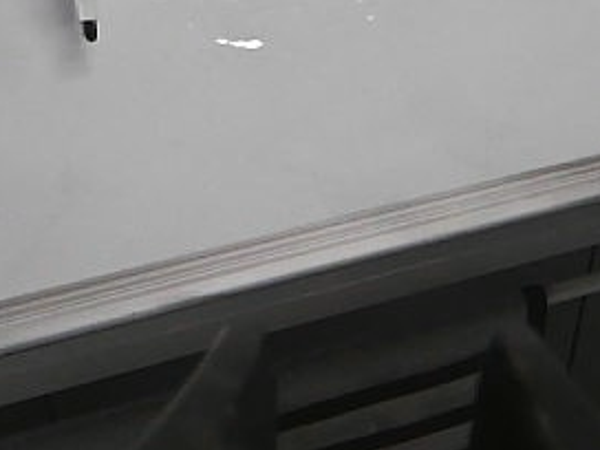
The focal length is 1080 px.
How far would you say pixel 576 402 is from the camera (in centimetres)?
9.7

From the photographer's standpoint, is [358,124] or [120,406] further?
[120,406]

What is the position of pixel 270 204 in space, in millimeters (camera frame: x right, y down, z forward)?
(-12, -8, 430)

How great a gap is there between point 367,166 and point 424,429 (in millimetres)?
206

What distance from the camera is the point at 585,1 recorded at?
0.445m

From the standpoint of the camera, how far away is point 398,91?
43.4 cm

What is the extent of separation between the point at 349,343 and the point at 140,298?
14.0 centimetres

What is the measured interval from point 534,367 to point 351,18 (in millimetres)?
334

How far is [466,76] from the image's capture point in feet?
1.441

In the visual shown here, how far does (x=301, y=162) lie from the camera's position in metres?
0.430

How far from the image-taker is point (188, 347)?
456 millimetres

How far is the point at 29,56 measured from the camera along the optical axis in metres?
0.396

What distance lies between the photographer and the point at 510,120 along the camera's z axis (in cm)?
44.8

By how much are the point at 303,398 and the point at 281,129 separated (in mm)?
171

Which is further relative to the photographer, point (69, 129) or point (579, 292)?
point (579, 292)

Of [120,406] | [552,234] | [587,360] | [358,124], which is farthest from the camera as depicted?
[587,360]

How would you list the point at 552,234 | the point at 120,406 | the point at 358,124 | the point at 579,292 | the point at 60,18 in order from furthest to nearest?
1. the point at 579,292
2. the point at 120,406
3. the point at 552,234
4. the point at 358,124
5. the point at 60,18

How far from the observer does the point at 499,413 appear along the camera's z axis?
104mm

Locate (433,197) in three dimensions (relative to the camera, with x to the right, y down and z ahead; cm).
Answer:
(5.5, -1.1, 44.7)

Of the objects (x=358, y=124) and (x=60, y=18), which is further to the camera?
(x=358, y=124)

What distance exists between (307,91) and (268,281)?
7.6 cm

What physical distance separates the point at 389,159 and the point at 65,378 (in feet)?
0.495

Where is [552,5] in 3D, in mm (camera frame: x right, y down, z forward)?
(105, -91, 442)
